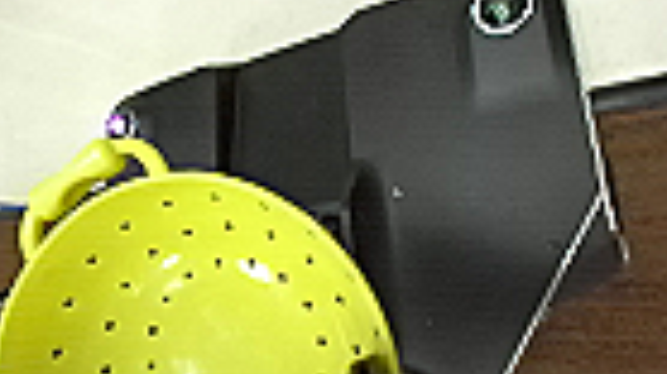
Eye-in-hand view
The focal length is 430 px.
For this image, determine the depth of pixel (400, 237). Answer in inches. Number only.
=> 17.2
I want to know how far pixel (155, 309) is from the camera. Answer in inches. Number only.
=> 6.0
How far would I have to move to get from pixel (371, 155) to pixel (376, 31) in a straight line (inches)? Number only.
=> 5.6
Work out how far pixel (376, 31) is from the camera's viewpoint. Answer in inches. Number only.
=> 19.1
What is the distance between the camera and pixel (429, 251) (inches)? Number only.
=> 16.7
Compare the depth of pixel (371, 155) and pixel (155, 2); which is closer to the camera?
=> pixel (371, 155)
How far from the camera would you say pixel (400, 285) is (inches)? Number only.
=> 16.8
